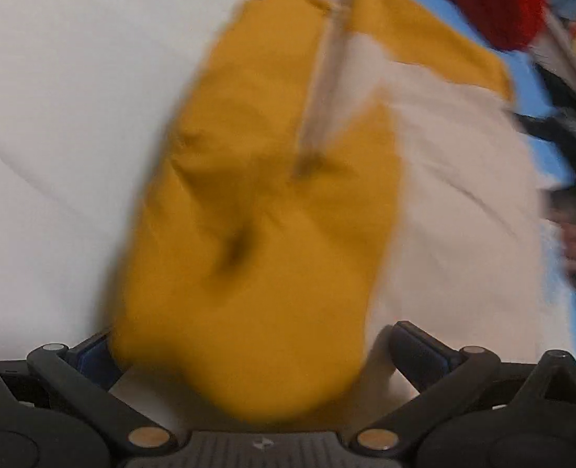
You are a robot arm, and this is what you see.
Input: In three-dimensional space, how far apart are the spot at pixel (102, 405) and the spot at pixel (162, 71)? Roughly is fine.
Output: ~0.22 meters
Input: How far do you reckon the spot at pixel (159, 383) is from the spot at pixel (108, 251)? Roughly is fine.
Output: ~0.07 meters
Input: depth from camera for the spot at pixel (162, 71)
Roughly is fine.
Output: ~0.23 meters
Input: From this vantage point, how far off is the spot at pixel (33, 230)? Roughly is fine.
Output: ~0.16 meters
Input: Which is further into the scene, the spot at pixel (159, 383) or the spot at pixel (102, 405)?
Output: The spot at pixel (159, 383)
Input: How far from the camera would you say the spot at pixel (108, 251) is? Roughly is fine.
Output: ~0.18 meters
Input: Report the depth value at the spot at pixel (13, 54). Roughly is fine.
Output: ~0.18 meters
